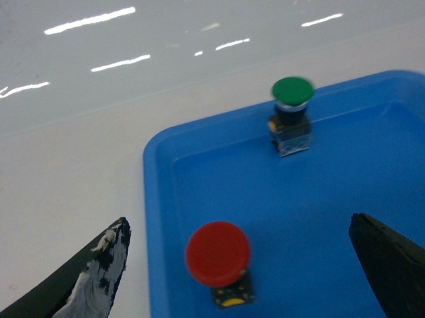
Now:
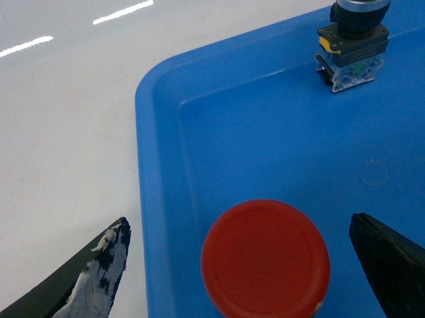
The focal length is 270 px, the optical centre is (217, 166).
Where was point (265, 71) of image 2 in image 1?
[236, 139]
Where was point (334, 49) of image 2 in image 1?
[278, 130]
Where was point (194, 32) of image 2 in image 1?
[186, 106]
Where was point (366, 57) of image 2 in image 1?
[299, 135]
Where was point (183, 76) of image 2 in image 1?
[178, 140]
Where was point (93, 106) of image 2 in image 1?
[107, 158]
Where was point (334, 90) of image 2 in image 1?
[280, 155]
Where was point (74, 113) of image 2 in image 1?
[91, 162]
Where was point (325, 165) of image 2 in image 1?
[273, 205]
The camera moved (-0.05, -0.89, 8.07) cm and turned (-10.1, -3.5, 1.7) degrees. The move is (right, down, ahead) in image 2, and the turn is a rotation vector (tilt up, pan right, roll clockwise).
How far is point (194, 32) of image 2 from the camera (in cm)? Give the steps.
Same point in image 1: (186, 106)
Lens distortion: small
Without the rotation = (186, 106) rotated by (10.1, 3.5, -1.7) degrees = (199, 55)
Shift in y = 55 − 32 = 23 px
Pixels from centre = 55 − 166 = -111 px
Depth = (focal length × move down − pixels from centre × move ahead) ÷ shift = (270 × (-0.89) − (-111) × 8.07) ÷ 23 = (-240.3 − (-895.77)) ÷ 23 = 655.47 ÷ 23 = 28.5 cm
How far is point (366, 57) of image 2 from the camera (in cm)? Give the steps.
Same point in image 1: (299, 135)
Lens distortion: small
Without the rotation = (299, 135) rotated by (10.1, 3.5, -1.7) degrees = (319, 81)
Shift in x = 319 − 366 = -47 px
Pixels from centre = 319 − 217 = 102 px
Depth = (focal length × move right − pixels from centre × move ahead) ÷ shift = (270 × (-0.05) − 102 × 8.07) ÷ (-47) = (-13.5 − 823.14) ÷ (-47) = -836.64 ÷ (-47) = 17.8 cm
